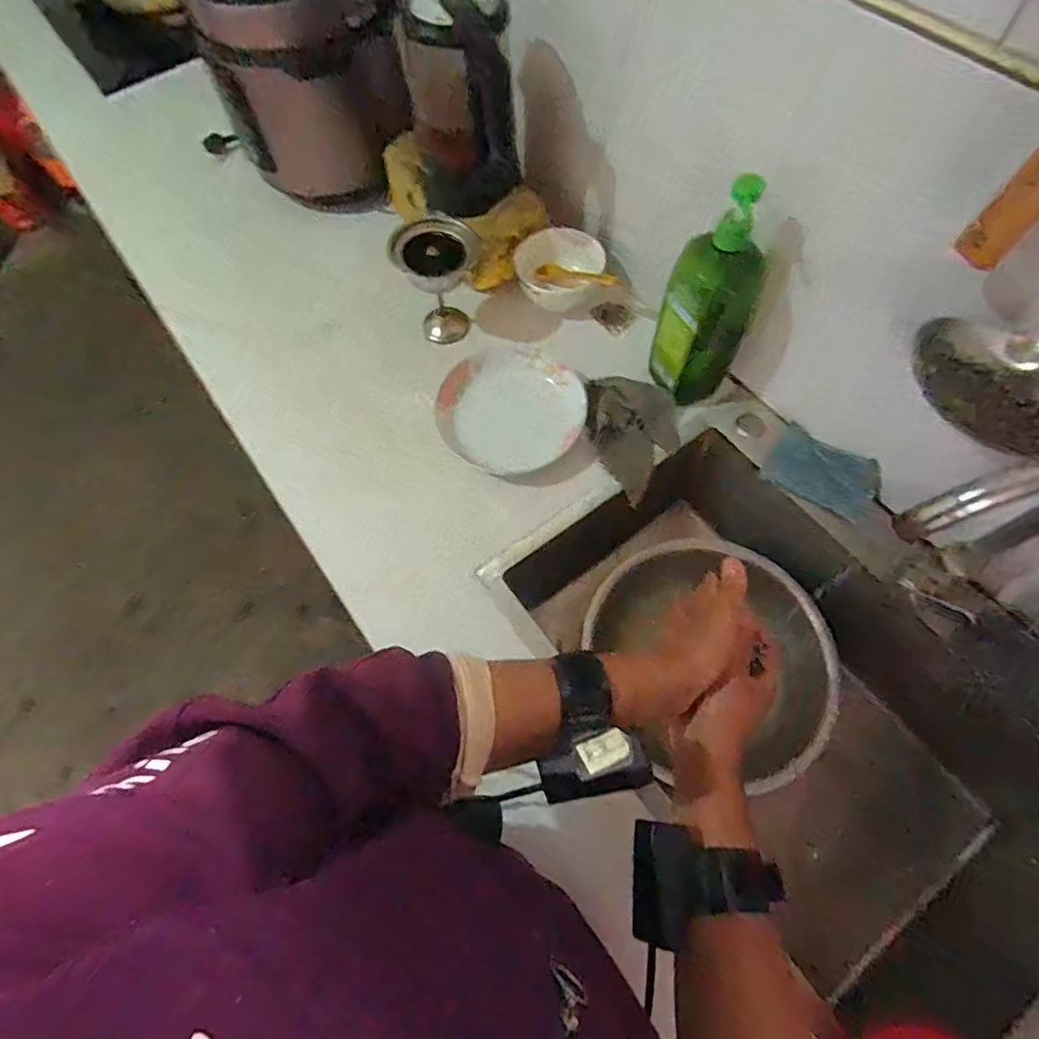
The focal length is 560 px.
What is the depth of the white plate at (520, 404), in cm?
75.0
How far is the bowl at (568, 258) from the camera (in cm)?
80.6
